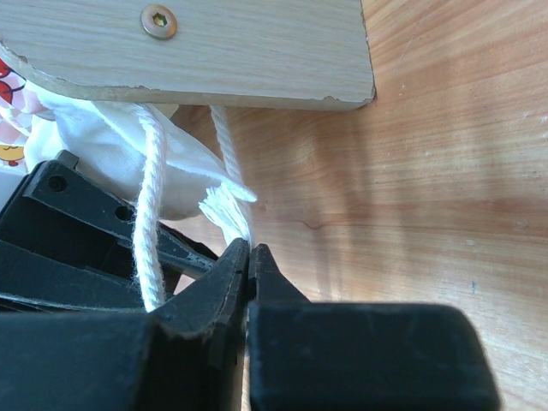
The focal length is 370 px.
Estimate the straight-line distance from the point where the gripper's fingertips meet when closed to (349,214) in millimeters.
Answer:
67

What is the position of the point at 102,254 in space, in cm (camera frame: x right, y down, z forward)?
(-8.5, 2.4, 17.8)

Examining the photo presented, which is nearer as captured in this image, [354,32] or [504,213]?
[504,213]

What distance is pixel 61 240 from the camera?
0.169 meters

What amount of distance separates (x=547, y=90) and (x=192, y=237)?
0.313 m

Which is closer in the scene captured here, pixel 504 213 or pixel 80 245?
pixel 504 213

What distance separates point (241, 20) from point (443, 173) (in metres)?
0.097

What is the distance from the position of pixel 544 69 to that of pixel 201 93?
0.357ft

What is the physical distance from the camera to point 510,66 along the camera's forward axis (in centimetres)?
12.1

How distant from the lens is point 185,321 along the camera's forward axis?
7.2 centimetres

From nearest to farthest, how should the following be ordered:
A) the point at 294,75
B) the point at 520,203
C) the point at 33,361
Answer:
the point at 33,361
the point at 520,203
the point at 294,75

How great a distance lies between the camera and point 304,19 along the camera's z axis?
0.153 meters

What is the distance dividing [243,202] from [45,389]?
5.17 inches

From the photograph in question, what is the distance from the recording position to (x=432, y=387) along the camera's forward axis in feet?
0.098

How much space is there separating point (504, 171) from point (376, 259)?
0.072m

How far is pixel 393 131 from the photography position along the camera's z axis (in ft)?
0.539

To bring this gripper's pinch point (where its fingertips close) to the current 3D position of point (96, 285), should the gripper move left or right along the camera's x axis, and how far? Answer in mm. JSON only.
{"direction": "left", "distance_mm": 70}

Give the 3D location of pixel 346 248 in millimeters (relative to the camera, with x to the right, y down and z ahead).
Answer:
(38, 23, 198)

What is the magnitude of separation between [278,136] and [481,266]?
14.8 centimetres

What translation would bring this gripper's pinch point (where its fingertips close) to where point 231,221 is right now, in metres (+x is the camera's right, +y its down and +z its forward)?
(-0.009, -0.010, 0.009)

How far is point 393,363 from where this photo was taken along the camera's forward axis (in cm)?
3.1

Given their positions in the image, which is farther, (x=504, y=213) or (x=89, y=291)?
(x=89, y=291)

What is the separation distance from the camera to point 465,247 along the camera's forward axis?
5.53 inches

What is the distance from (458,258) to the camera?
0.469ft

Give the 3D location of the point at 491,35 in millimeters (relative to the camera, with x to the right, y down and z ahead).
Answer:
(74, -58, 125)

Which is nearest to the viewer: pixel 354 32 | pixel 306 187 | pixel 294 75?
pixel 294 75

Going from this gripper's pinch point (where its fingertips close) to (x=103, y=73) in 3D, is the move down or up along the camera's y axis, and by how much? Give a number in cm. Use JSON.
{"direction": "up", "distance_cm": 5.8}
